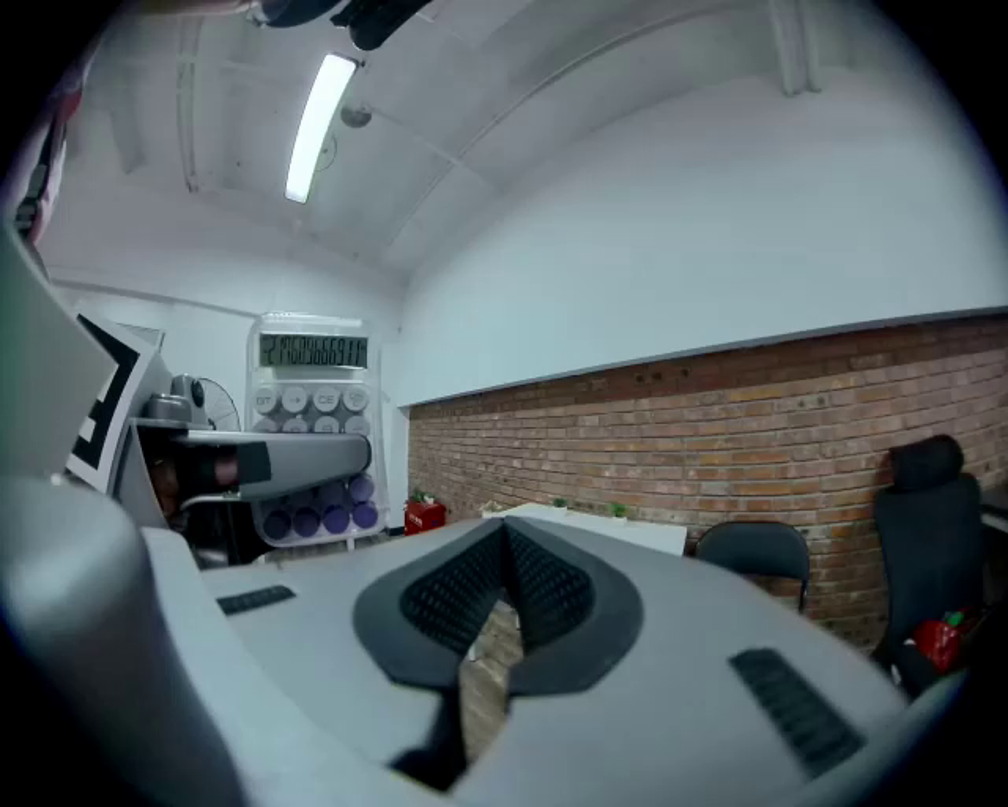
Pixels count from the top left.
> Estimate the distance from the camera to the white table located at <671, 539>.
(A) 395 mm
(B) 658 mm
(B) 658 mm
